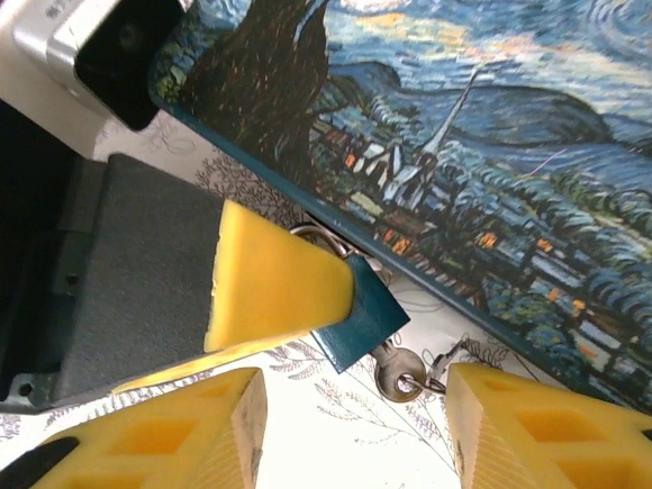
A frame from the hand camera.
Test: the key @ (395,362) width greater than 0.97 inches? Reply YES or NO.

NO

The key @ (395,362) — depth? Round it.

approx. 5 inches

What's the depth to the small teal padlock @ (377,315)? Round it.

approx. 5 inches

